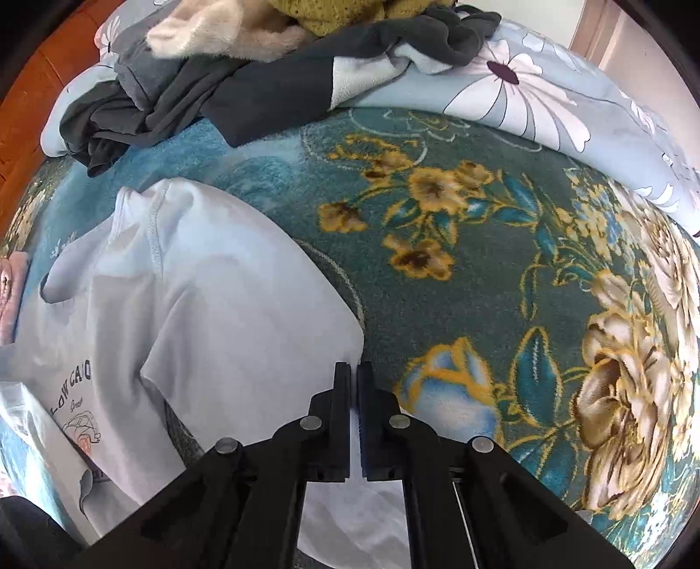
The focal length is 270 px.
Operator: Is the surface at 339,423 more distant from the camera than 15 cm?
A. Yes B. No
Robot: B
Operator: Is the surface at 128,217 more in the foreground than the surface at 559,422?
A. No B. Yes
Robot: A
Operator: the depth at the surface at 505,198?
A. 36 cm B. 78 cm C. 16 cm
Robot: C
Operator: Depth reading at the surface at 565,207?
A. 16 cm B. 8 cm
Robot: A
Operator: Is the surface at 243,187 in excess of 10 cm from the lens?
A. No B. Yes
Robot: B
